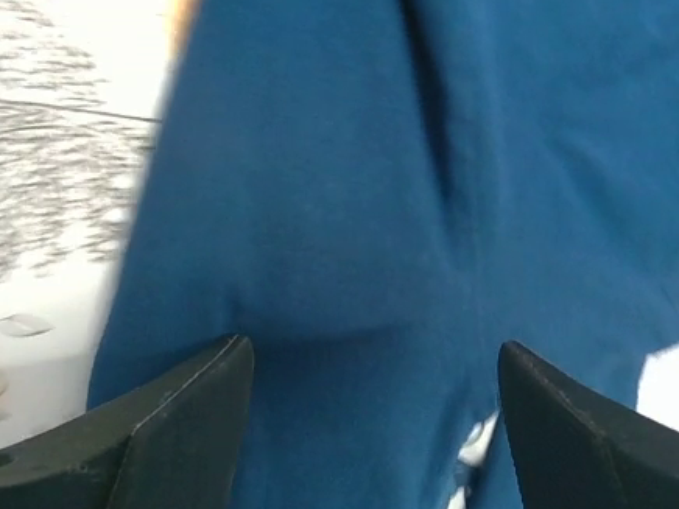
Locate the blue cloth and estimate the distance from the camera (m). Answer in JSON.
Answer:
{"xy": [340, 136], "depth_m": 0.161}

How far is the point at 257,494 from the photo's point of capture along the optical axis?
164 mm

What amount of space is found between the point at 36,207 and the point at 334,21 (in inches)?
3.27

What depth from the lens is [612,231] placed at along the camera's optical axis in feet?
0.755

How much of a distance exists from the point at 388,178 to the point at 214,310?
0.196 feet

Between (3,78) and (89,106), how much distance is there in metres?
0.016

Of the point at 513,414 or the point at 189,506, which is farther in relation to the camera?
the point at 513,414

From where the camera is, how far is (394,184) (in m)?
0.171

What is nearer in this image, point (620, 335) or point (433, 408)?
point (433, 408)

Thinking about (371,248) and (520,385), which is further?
(371,248)

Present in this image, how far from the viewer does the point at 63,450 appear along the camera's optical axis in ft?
0.263

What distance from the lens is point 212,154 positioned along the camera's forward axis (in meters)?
0.143

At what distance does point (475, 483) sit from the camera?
0.207 meters

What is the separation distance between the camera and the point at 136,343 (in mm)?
137

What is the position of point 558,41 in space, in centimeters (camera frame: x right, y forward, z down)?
(7.5, 20.8, -7.3)

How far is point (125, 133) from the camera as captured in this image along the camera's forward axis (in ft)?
0.441

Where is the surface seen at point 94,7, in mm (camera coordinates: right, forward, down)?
(-50, 129, -50)

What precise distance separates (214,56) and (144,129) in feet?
0.076
